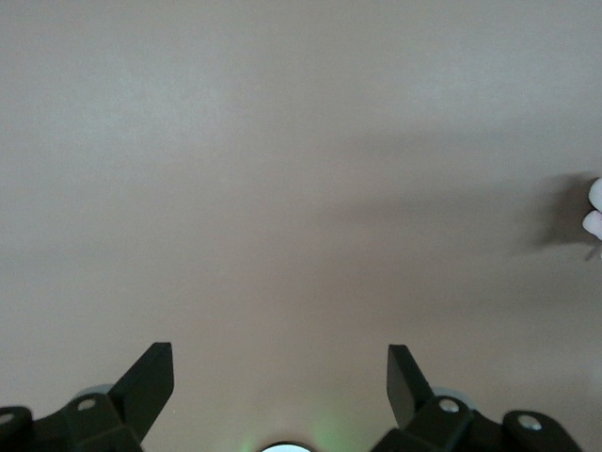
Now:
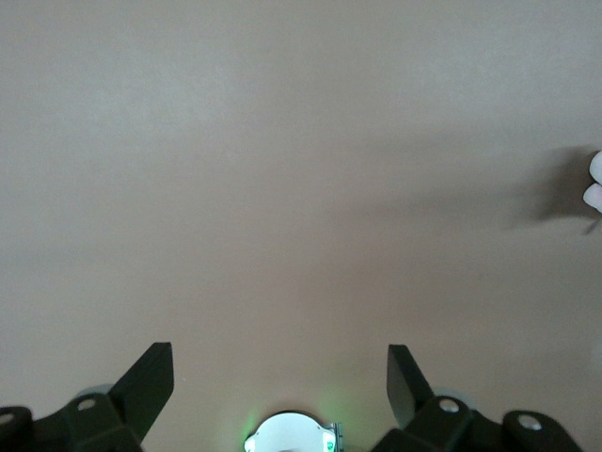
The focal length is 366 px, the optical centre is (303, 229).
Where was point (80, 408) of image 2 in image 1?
on the gripper
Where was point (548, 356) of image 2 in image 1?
[549, 382]
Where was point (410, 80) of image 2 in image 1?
[411, 107]
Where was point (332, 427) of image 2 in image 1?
out of view
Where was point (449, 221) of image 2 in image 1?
[449, 248]
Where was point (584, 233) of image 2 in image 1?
[584, 259]
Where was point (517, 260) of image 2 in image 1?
[518, 286]
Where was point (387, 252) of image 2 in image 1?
[386, 279]
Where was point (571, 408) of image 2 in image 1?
[572, 434]
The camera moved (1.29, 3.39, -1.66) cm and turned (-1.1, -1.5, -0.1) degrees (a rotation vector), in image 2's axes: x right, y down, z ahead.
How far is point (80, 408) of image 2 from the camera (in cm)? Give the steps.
Match in image 1: it moves with the camera, so can't triangulate
Estimated depth ≈ 10.4 cm
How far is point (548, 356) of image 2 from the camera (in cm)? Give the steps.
Match in image 1: (549, 382)
Lens distortion: small
Without the rotation = (549, 382) rotated by (1.1, 1.5, 0.1) degrees = (561, 377)
Shift in y = 377 − 356 = 21 px
Pixels from centre = 377 − 229 = 148 px
Depth = (focal length × move down − pixels from centre × move ahead) ÷ shift = (366 × 3.39 − 148 × (-1.66)) ÷ 21 = (1240.74 − (-245.68)) ÷ 21 = 1486.42 ÷ 21 = 70.8 cm
